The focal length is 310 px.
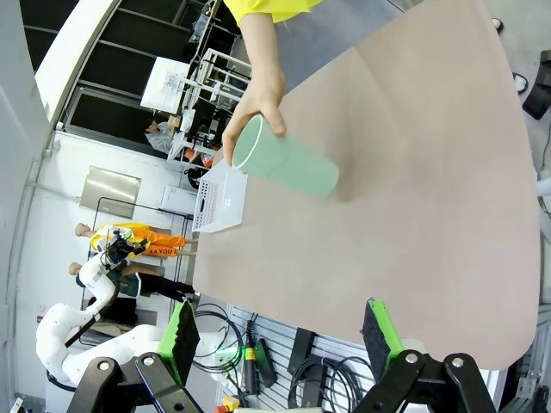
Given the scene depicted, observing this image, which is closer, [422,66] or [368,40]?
[422,66]

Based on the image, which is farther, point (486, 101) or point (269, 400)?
point (269, 400)

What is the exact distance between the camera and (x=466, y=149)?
0.35 meters

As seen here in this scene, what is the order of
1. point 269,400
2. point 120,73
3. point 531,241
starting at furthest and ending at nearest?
point 120,73
point 269,400
point 531,241

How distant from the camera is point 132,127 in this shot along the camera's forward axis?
416.6 cm

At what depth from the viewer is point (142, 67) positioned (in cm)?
423.0

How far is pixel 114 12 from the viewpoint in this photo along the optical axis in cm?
390.6

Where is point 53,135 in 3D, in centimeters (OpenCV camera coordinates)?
(-315.9, -115.0, 351.6)

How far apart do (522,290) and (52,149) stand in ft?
15.79

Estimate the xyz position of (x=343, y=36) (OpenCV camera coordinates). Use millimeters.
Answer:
(534, -1431, 2153)

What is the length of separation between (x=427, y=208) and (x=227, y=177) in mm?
814

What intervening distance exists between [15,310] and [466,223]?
4864mm

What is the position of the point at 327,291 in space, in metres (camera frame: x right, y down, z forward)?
(0.089, 0.131, 0.533)

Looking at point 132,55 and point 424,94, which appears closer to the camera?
point 424,94

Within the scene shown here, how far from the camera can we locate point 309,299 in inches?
22.44

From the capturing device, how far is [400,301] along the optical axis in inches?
15.68

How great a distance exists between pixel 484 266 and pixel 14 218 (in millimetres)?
4298

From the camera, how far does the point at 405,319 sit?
385 mm

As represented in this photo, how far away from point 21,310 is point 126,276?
1858 millimetres

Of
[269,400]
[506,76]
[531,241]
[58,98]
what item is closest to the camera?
[531,241]

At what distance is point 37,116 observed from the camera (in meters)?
2.74

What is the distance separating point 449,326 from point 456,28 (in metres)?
0.44

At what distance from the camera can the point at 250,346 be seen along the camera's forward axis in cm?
96.5
